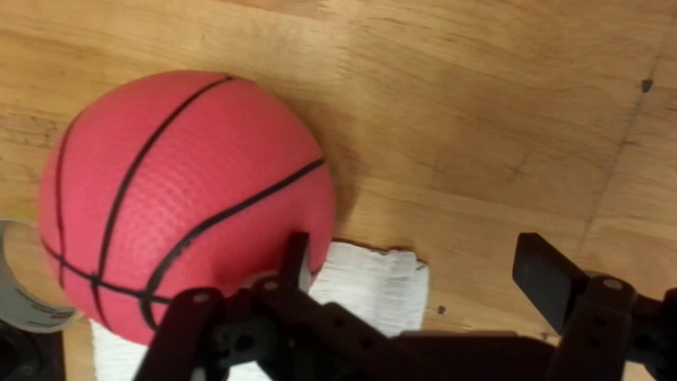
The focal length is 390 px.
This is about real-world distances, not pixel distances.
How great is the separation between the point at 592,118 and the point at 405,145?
0.306 ft

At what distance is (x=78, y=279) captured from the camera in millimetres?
135

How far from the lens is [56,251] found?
0.137 meters

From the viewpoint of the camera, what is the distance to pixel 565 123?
197 mm

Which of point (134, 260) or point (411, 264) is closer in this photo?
point (134, 260)

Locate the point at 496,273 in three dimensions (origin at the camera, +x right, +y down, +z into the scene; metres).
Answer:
(0.092, 0.048, 0.229)

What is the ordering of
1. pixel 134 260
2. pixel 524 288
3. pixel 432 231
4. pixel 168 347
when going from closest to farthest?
pixel 168 347 → pixel 134 260 → pixel 524 288 → pixel 432 231

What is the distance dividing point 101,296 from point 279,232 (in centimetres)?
6.4

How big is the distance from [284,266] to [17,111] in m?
0.217

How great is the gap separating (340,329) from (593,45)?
185 millimetres

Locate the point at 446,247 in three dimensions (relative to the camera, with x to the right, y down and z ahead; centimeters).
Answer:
(6.2, 3.2, 22.7)

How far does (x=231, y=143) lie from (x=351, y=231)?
0.109m

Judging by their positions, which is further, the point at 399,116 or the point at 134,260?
the point at 399,116

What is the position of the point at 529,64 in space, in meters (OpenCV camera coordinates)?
(0.093, -0.063, 0.191)

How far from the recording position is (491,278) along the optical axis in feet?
0.756

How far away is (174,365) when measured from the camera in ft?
0.274

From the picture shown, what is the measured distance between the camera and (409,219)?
224mm

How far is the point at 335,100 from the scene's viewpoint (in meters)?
0.207

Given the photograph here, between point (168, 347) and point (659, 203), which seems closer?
point (168, 347)

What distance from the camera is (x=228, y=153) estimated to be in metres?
0.138

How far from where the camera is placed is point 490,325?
0.791ft

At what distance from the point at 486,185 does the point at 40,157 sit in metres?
0.267

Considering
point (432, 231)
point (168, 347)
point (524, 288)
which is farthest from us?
point (432, 231)
